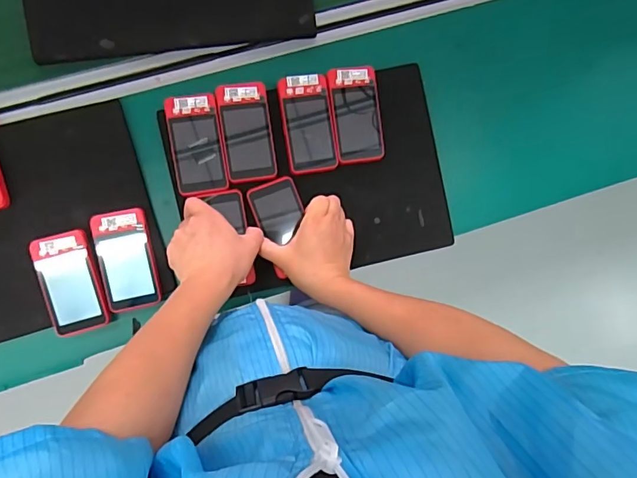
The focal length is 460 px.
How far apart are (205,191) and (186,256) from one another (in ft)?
0.349

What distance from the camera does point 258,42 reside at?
0.603 meters

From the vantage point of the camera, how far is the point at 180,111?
56.2cm

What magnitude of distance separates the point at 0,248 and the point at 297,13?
471 mm

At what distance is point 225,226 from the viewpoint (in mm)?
524

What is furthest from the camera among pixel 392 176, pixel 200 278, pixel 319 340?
pixel 392 176

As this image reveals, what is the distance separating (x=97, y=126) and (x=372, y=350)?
0.429 meters

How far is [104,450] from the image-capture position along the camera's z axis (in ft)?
0.861

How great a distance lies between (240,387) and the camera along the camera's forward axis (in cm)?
35.5

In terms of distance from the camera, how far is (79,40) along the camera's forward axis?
22.07 inches

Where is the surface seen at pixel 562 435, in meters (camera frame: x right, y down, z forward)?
(0.113, 0.091, 0.218)

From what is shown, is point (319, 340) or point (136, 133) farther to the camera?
point (136, 133)

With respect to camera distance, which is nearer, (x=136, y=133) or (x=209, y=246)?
(x=209, y=246)

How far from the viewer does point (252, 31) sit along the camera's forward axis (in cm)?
59.7

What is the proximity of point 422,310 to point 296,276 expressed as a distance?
0.529 feet

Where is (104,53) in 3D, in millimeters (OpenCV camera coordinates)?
(-265, -229, 569)

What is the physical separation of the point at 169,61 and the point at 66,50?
11.9 centimetres

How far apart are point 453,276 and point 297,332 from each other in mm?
2097

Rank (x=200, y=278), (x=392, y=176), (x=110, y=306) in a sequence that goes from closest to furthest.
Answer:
(x=200, y=278), (x=110, y=306), (x=392, y=176)

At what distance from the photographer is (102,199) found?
57.2cm

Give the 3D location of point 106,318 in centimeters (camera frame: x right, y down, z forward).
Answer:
(-25.7, 9.6, 55.7)

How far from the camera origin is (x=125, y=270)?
0.604 meters

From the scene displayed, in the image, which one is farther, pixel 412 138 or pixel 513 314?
pixel 513 314
